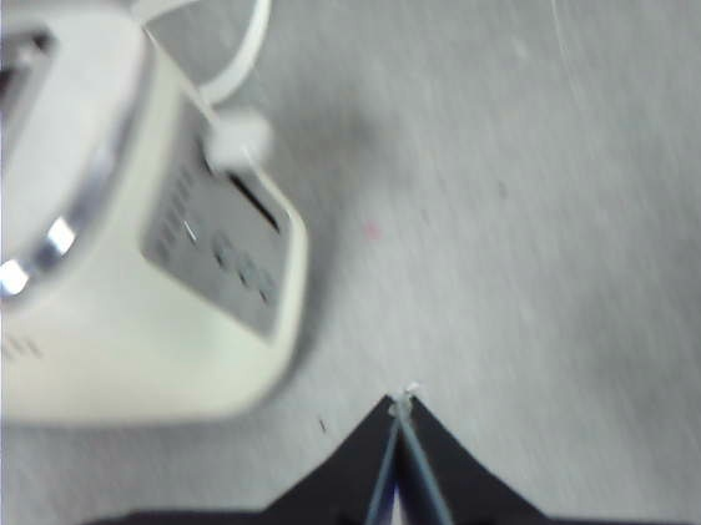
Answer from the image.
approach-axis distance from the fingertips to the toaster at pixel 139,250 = 0.096 meters
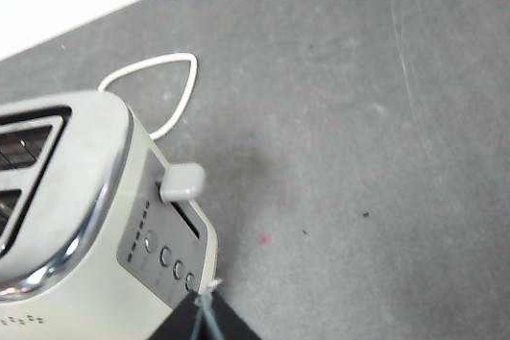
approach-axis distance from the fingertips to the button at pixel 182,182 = 0.157 meters
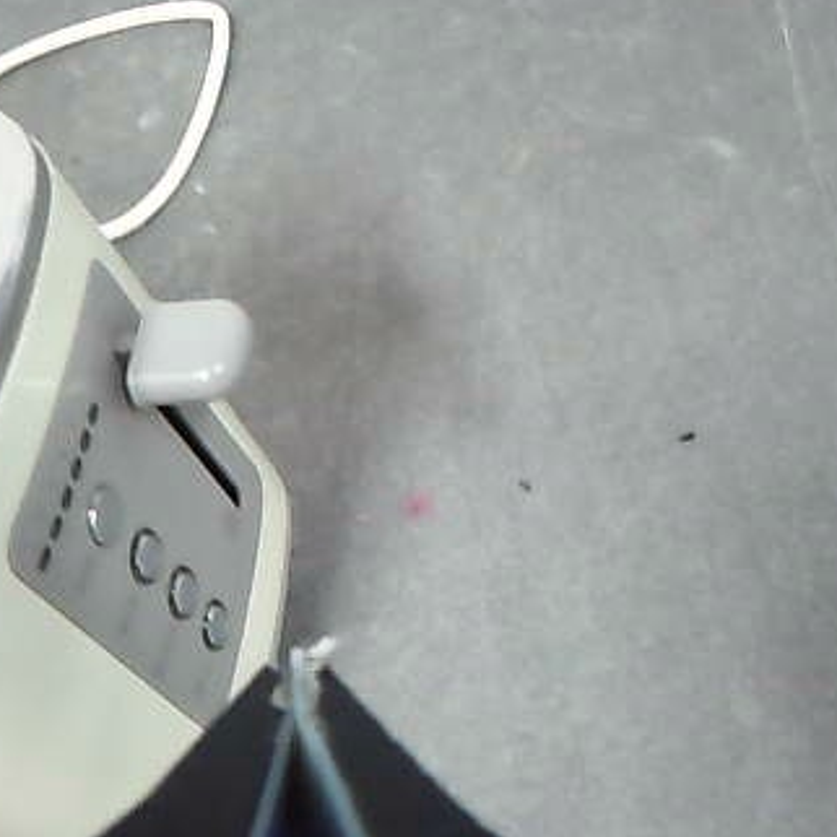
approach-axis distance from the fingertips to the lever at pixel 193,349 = 0.156 meters
